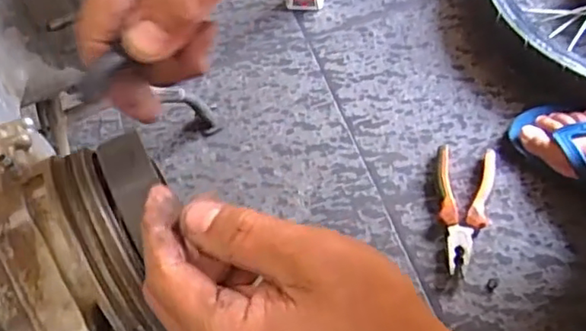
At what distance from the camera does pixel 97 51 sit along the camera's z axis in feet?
0.818

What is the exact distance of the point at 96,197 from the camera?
317 millimetres

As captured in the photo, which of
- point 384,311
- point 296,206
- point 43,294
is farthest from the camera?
point 296,206

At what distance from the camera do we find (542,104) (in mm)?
782

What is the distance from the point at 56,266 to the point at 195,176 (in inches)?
18.89

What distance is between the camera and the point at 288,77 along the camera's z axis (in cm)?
86.7

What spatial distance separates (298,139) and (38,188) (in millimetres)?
511

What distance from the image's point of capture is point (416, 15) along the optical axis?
2.950 feet

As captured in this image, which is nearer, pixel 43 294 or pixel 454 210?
pixel 43 294

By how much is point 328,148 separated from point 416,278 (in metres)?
0.210

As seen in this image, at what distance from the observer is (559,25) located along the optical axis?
32.43 inches

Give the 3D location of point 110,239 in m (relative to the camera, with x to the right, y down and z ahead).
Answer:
(-0.093, 0.037, 0.302)

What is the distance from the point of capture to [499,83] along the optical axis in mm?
815

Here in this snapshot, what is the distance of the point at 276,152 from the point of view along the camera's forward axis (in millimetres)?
801

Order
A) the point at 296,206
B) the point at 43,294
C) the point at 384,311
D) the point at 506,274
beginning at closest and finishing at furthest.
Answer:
the point at 384,311, the point at 43,294, the point at 506,274, the point at 296,206

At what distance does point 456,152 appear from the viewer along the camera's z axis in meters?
0.769

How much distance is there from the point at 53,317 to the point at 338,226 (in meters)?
0.468

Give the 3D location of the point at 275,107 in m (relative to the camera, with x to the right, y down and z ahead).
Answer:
(-0.025, -0.082, 0.841)

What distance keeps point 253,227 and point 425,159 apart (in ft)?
1.854

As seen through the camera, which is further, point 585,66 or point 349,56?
point 349,56

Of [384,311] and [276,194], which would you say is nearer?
[384,311]

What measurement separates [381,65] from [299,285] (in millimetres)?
670

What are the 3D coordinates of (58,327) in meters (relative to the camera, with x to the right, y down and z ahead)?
(-0.121, 0.083, 0.307)
